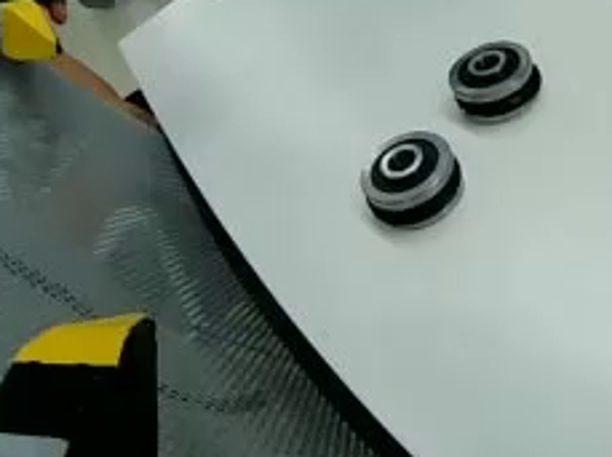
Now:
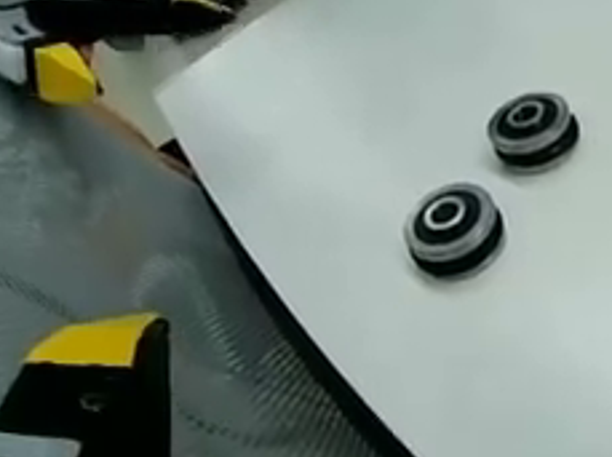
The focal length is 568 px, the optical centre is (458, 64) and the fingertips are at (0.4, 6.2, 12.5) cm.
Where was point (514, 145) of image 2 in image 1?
[474, 94]
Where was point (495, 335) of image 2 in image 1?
[454, 290]
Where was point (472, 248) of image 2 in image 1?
[428, 197]
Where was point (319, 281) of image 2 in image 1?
[281, 236]
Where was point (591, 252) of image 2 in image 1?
[551, 206]
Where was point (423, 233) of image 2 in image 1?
[379, 181]
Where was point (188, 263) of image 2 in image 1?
[151, 215]
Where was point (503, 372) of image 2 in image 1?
[461, 327]
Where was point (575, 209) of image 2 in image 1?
[536, 162]
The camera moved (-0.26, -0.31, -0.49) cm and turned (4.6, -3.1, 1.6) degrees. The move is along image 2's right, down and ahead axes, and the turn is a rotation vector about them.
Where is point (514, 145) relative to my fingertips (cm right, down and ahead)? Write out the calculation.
In image 1: (474, 94)
Lens distortion: small
Corrected for the turn = (474, 94) rotated by (-4.6, 3.1, -1.6) degrees = (507, 139)
Shift in x = 507 − 514 = -7 px, too small to triangulate
Depth ≈ 26.5 cm
Right of the camera = (x − centre x) × depth ÷ focal length = (514 − 458) × 26.5 ÷ 568 = 2.6 cm
Down from the camera = (y − centre y) × depth ÷ focal length = (145 − 64) × 26.5 ÷ 568 = 3.8 cm
Offset = (right, down, depth) − fingertips = (2.6, 3.8, 26.5) − (0.4, 6.2, 12.5) = (2.2, -2.4, 14.0) cm
Would the fingertips close on that exact spot? no
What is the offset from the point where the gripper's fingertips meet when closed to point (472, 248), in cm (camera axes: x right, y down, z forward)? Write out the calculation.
In image 1: (428, 197)
Lens distortion: small
Corrected for the turn = (428, 197) rotated by (-4.6, 3.1, -1.6) degrees = (463, 246)
Shift in x = 463 − 472 = -9 px, too small to triangulate
Depth ≈ 22.3 cm
Right of the camera ≈ 0.6 cm
Down from the camera ≈ 7.5 cm
Offset = (right, down, depth) − fingertips = (0.6, 7.5, 22.3) − (0.4, 6.2, 12.5) = (0.2, 1.3, 9.8) cm
Would the fingertips close on that exact spot? no
